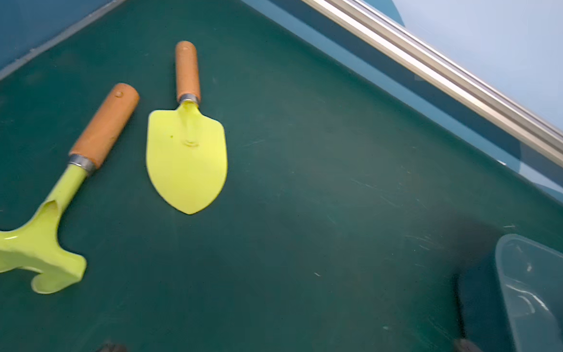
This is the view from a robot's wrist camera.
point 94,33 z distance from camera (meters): 0.331
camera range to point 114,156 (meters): 0.274
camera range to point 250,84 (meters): 0.373
